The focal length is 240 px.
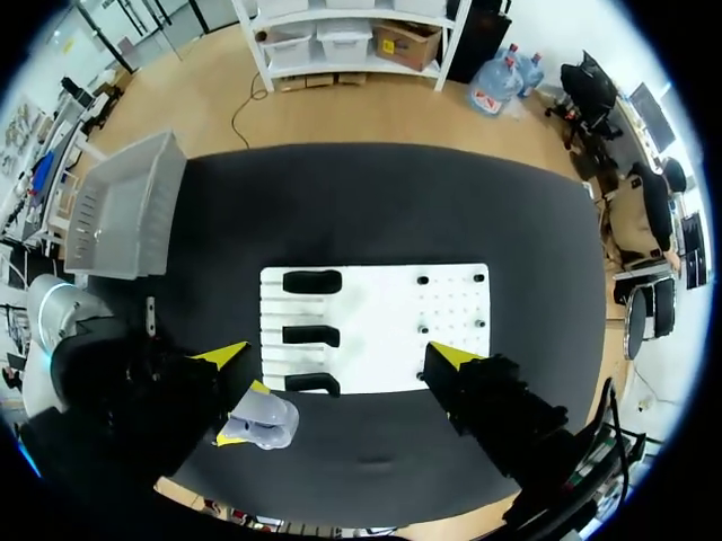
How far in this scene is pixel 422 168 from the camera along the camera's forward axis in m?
0.313

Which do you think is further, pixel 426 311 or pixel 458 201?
pixel 458 201

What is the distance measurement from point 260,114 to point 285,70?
0.345 m

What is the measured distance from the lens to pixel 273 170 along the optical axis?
0.320 metres

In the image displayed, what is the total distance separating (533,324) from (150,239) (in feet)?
1.896

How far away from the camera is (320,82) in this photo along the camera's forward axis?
48.04 inches

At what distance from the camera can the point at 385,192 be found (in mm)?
309

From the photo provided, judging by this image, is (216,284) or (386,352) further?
(216,284)

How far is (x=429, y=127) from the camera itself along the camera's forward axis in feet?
3.869

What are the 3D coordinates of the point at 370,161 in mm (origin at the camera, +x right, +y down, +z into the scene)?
(33, -144, 317)

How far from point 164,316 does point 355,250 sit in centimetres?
31.3

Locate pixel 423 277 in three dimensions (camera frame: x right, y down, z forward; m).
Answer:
(0.091, 0.018, 0.274)

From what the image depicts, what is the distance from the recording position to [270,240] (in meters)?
0.302

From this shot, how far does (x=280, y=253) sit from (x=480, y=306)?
26.9 cm

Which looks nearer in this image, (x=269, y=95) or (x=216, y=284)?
(x=216, y=284)

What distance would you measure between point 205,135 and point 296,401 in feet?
5.451

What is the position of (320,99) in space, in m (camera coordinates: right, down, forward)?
(-0.164, -1.022, 1.235)

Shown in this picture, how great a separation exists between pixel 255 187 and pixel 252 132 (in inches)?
47.60

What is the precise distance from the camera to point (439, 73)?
3.536ft

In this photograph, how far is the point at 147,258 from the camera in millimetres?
251

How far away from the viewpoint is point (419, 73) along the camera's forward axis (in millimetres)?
1094
